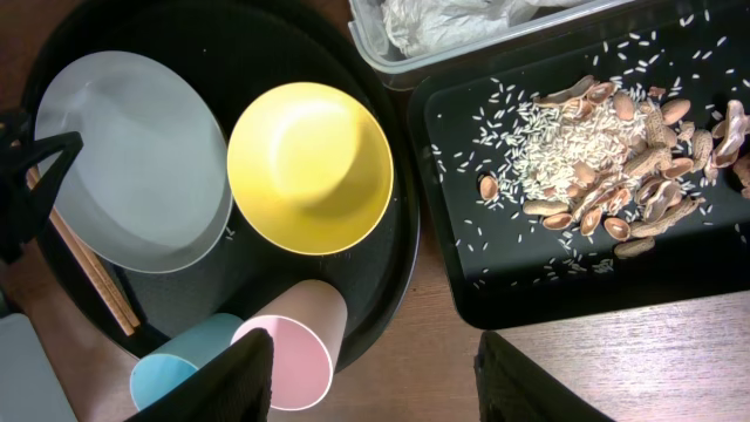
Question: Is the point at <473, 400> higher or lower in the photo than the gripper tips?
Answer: Lower.

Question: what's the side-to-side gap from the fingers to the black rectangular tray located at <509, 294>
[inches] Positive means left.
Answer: -4.3

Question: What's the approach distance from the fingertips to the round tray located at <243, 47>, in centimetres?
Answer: 25.2

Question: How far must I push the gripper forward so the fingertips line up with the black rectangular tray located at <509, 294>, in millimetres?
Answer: 181

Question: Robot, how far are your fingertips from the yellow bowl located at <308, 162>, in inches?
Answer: 8.9

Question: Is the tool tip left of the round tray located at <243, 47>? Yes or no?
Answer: No.

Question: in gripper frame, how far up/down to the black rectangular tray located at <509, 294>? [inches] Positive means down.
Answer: 4.7

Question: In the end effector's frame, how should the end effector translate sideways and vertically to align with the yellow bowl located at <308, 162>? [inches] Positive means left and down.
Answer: (2.0, 0.8)

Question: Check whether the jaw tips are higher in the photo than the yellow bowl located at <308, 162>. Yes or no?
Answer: No.

